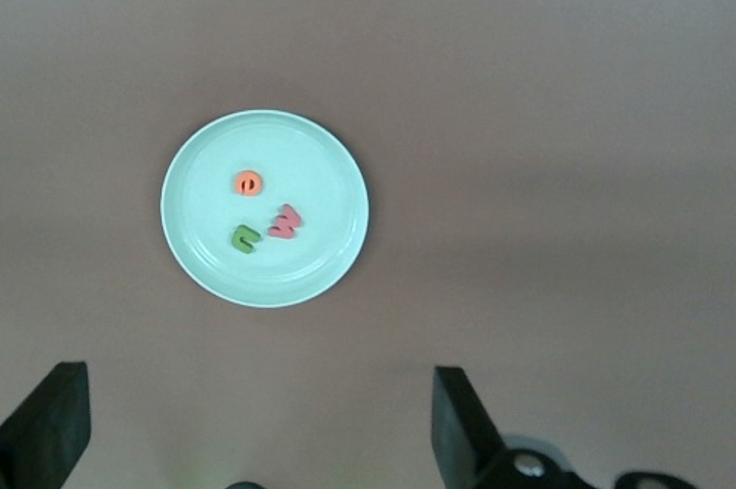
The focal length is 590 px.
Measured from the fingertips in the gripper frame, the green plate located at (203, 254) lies 87 millimeters left, 77 millimeters down and 418 millimeters forward.
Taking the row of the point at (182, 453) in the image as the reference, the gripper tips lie above it.
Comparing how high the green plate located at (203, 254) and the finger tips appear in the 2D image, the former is higher.
